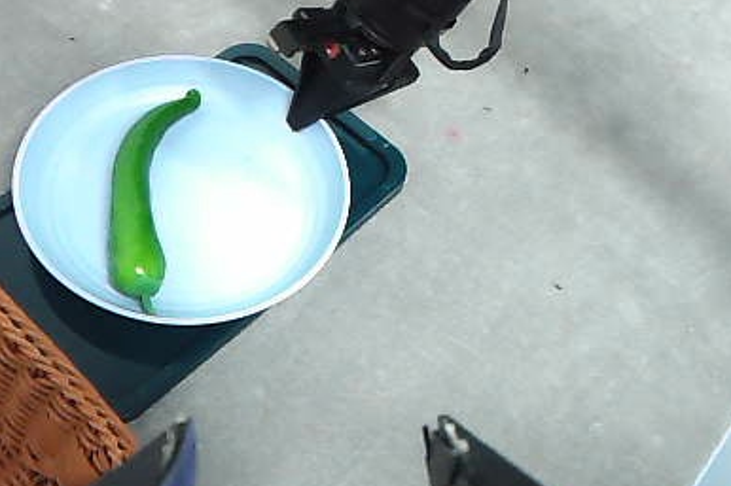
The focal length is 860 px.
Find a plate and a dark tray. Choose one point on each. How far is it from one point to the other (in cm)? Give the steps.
Plate: pixel (252, 195), depth ≈ 55.2 cm
Dark tray: pixel (135, 362), depth ≈ 48.3 cm
Offset in the image plane ≈ 11.7 cm
Depth offset = 55.2 - 48.3 = 6.9 cm
Total distance = √(offset in the image plane² + depth offset²) = √(11.7² + 6.9²) = 13.6 cm
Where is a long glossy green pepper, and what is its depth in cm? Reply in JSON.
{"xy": [135, 248], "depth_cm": 49.5}
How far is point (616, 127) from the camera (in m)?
0.625
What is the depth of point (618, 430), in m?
0.498
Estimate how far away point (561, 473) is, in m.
0.480
